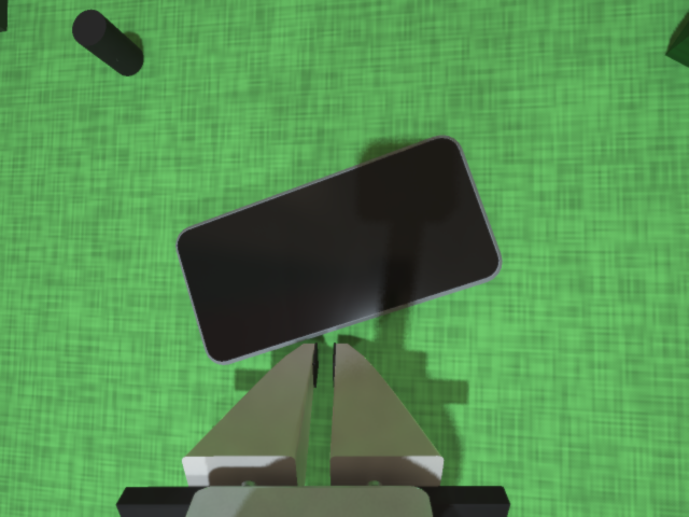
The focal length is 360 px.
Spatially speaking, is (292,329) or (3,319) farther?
(3,319)

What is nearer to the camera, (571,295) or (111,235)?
(571,295)

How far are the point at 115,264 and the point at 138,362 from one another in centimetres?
5.3

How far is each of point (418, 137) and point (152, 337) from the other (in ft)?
0.554

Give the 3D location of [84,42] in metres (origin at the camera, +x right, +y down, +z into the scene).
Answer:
(-0.122, -0.102, 0.170)

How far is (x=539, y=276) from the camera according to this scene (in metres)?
0.165

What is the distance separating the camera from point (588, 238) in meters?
0.163

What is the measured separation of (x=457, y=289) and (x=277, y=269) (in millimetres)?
84

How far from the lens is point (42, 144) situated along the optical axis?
0.659 feet

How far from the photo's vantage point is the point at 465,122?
172 millimetres

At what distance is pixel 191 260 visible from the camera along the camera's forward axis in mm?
178

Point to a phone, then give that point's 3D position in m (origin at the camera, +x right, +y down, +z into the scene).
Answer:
(338, 251), at (-0.003, -0.003, 0.169)

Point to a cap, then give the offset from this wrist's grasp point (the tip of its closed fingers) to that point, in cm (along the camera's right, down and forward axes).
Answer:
(107, 42), offset (-10.5, -14.7, 0.4)

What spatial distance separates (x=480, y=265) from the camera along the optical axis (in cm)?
16.0

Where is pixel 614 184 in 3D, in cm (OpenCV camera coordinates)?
(12.1, -3.3, 16.3)

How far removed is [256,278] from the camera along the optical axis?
0.568ft

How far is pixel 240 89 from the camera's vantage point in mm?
187

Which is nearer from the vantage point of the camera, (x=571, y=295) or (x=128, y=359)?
(x=571, y=295)

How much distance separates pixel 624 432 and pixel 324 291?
14.5 cm
